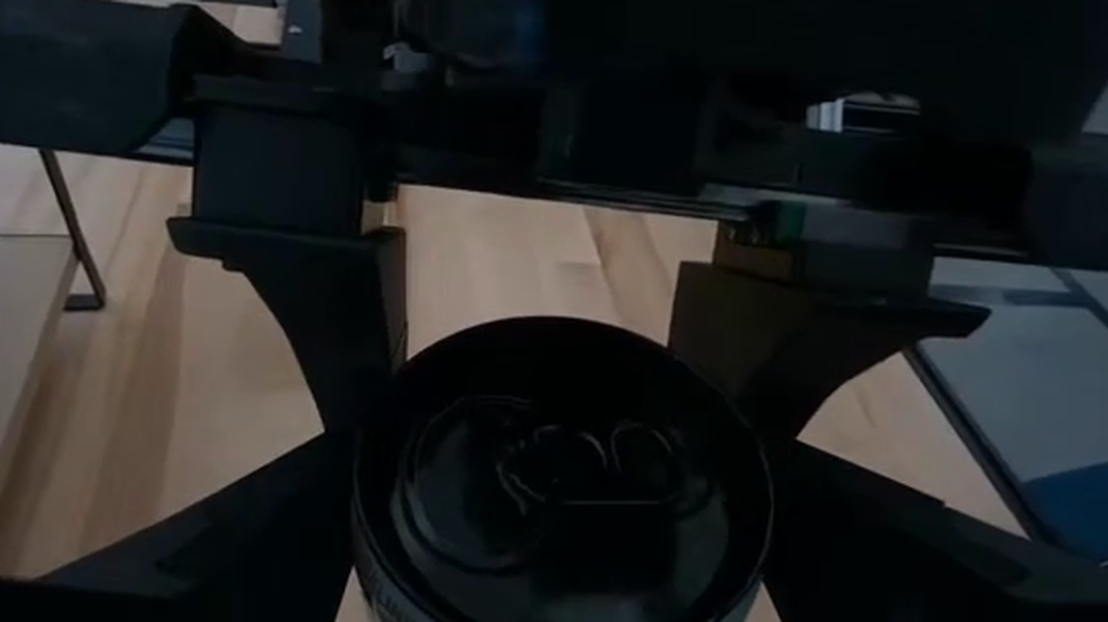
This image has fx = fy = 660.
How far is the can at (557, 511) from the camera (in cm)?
8.7
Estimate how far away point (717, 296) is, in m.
0.129
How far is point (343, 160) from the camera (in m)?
0.089
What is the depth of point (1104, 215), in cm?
9.1
